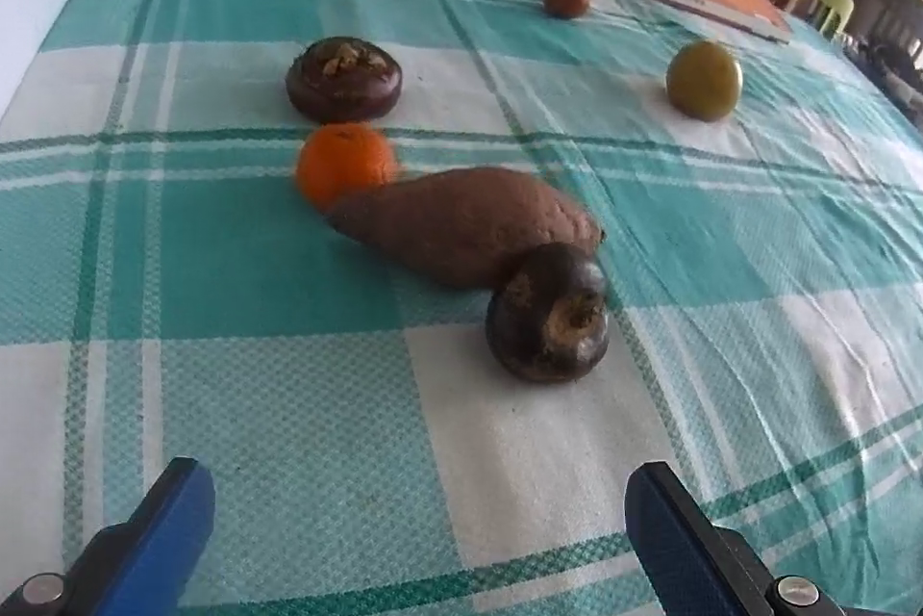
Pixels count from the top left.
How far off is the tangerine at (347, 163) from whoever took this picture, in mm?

192 millimetres

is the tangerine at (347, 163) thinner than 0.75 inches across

no

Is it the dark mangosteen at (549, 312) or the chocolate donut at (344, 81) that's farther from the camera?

the chocolate donut

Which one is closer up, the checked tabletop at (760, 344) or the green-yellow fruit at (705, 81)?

the checked tabletop

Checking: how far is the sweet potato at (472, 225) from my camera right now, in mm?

176 millimetres

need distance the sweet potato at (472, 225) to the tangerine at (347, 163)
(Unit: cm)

4.9 centimetres

